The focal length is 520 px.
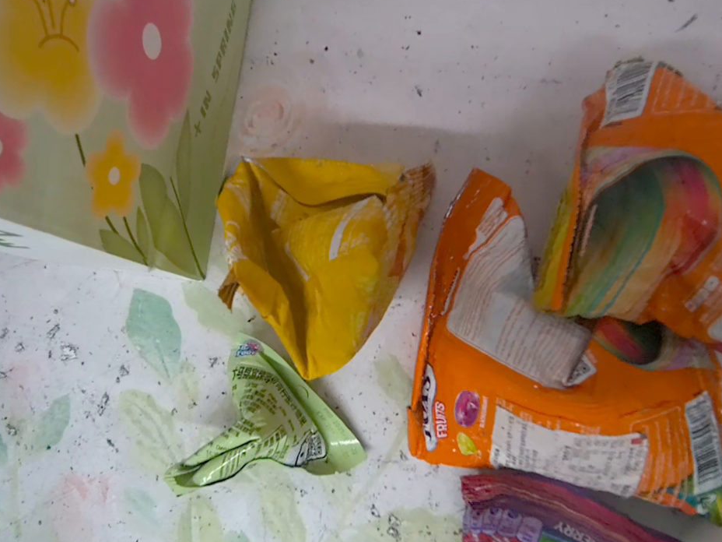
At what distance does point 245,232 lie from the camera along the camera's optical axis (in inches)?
7.88

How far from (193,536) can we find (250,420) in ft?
0.310

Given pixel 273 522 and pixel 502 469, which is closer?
pixel 502 469

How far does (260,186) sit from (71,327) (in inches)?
6.42

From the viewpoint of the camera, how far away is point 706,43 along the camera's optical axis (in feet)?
0.904

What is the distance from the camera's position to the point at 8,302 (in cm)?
31.0

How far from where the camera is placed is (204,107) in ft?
0.879

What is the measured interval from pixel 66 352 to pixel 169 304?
7.0 cm

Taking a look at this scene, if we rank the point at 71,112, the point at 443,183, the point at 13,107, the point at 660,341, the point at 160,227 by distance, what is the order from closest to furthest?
the point at 13,107, the point at 71,112, the point at 660,341, the point at 160,227, the point at 443,183

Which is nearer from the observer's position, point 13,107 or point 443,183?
point 13,107

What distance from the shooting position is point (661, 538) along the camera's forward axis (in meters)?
0.208

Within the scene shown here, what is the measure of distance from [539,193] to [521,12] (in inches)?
3.61

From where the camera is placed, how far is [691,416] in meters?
0.209

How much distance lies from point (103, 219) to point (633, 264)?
19.8 cm

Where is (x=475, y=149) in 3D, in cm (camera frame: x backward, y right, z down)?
(-28.3, 5.9, -5.7)

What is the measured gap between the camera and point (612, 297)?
195 mm

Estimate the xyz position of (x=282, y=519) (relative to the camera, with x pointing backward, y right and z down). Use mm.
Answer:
(-266, -43, 124)

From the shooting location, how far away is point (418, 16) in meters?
0.300

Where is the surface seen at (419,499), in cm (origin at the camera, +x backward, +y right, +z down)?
(-25.8, 2.9, 11.0)

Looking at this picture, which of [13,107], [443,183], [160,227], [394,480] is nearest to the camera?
[13,107]

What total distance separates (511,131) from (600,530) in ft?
0.596

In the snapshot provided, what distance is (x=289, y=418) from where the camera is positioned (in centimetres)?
23.9
